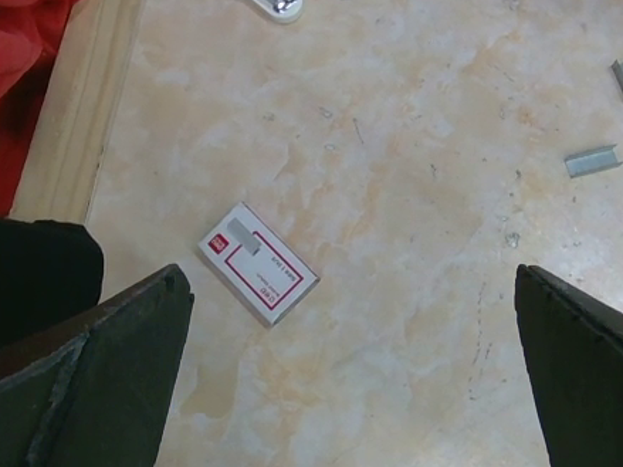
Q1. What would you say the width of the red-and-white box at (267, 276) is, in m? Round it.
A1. Roughly 0.04 meters.

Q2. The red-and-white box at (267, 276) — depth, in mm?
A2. Close to 328 millimeters.

